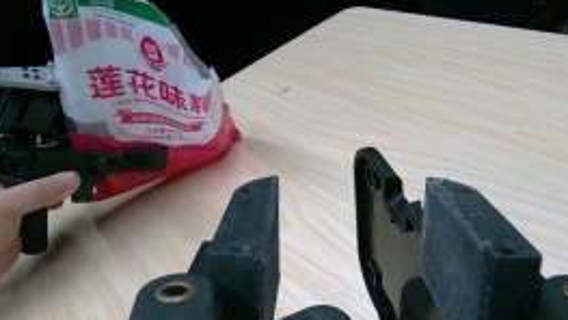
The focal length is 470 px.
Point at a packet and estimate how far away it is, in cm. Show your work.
Position in the image: (139, 91)
Edge pixels: (58, 90), (186, 43)
Size in the image = √((186 − 58)² + (90 − 43)²) = 136 px
True size ≈ 10.3 cm
Depth = focal length × true size ÷ size in the image = 470 × 10.3 ÷ 136 = 35.6 cm
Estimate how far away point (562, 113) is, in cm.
39.5
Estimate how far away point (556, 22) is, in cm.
161.8
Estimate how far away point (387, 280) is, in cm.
18.2
